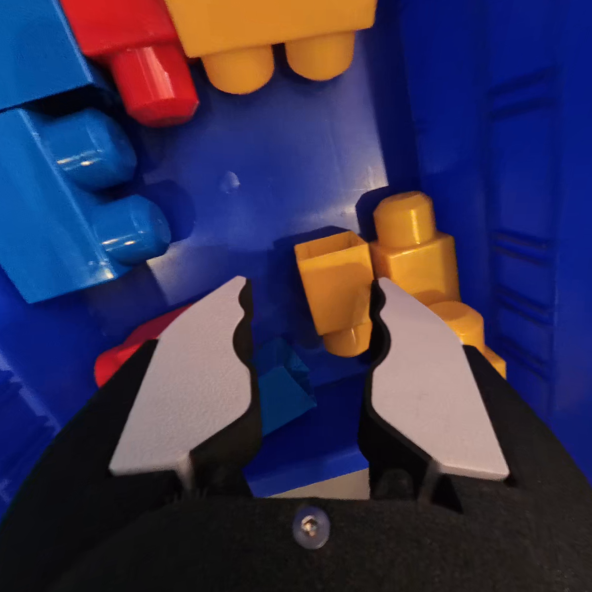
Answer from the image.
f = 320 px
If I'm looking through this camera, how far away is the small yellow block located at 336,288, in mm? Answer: Approximately 142 millimeters.
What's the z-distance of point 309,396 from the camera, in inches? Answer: Somewhere near 6.6 inches.
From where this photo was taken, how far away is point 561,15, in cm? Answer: 7.5 centimeters, roughly.
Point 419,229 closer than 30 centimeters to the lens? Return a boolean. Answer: True
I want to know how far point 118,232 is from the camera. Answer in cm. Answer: 13.3 centimeters.
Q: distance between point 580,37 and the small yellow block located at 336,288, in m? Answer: The distance is about 0.103 meters.
